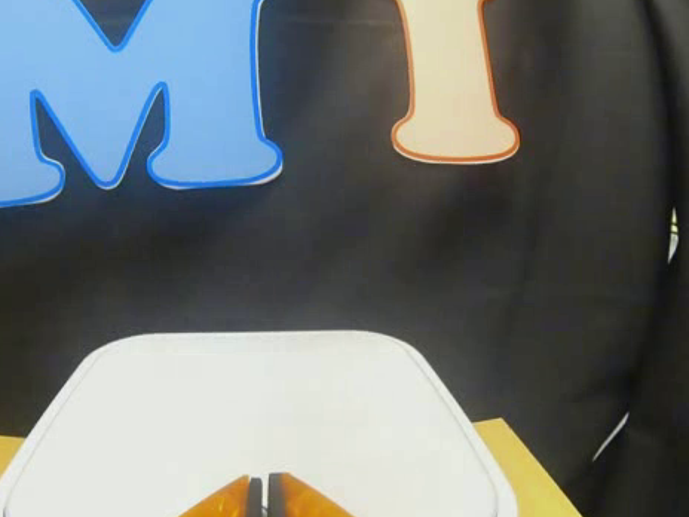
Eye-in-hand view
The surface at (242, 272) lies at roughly 50.1 cm from the camera.
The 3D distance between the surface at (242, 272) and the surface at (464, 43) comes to 40.2 cm.
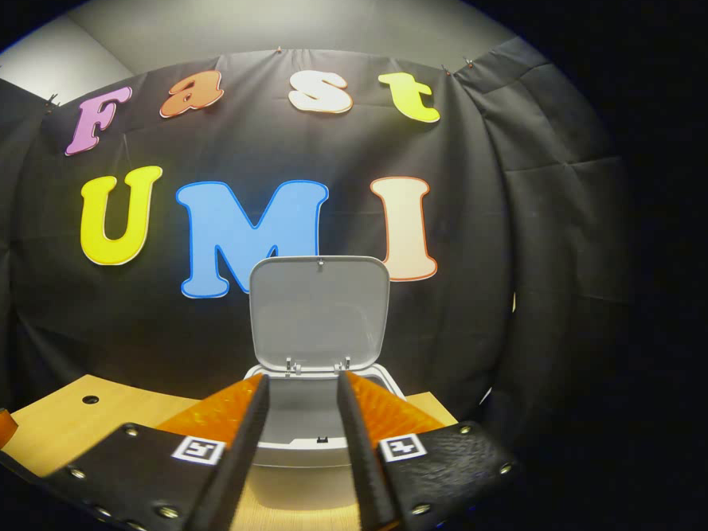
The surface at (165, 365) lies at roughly 47.1 cm from the camera.
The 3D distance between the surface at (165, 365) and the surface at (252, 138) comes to 71.6 cm.
